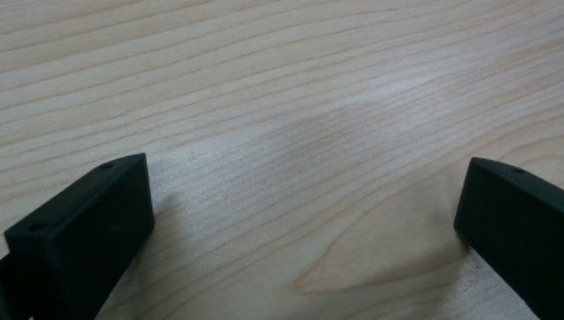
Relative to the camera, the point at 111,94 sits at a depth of 10.7 centimetres.
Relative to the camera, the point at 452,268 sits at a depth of 9.0 centimetres.
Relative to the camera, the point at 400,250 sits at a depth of 9.1 centimetres.
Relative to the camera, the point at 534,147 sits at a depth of 10.5 centimetres.
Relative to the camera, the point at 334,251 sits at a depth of 9.1 centimetres.
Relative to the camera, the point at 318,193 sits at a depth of 9.7 centimetres.
